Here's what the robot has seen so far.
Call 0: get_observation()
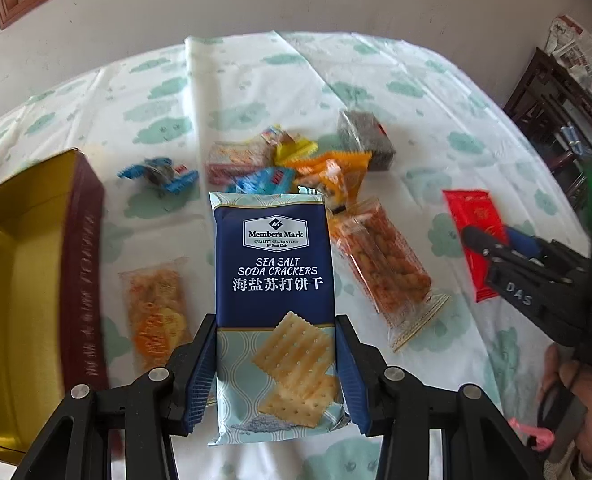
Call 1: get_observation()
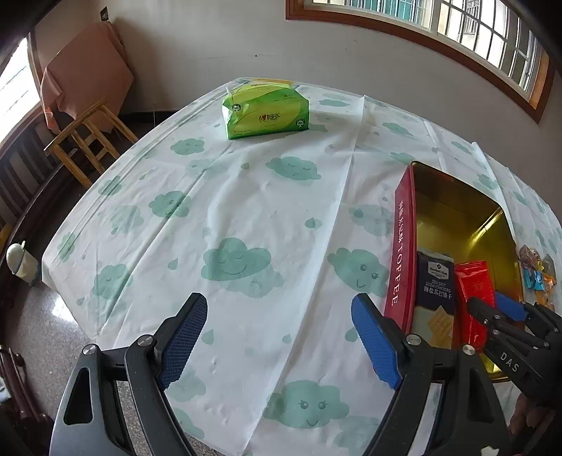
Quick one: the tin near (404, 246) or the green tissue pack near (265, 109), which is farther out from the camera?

green tissue pack

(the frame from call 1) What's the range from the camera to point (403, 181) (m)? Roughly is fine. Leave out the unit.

0.22

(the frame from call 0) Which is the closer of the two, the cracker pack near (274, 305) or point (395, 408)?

point (395, 408)

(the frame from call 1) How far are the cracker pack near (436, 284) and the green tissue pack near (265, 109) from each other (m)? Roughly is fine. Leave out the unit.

0.32

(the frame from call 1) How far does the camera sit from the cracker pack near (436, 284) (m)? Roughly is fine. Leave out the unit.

0.17

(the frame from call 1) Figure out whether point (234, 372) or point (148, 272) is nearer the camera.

point (234, 372)

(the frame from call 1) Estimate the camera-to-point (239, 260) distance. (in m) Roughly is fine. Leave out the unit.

0.21

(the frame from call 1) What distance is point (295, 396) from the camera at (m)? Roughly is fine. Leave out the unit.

0.14

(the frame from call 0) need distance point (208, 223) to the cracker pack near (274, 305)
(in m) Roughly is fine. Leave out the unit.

0.12

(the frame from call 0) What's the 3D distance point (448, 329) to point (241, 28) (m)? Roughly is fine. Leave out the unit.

1.20

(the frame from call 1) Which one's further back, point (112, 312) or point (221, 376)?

point (112, 312)

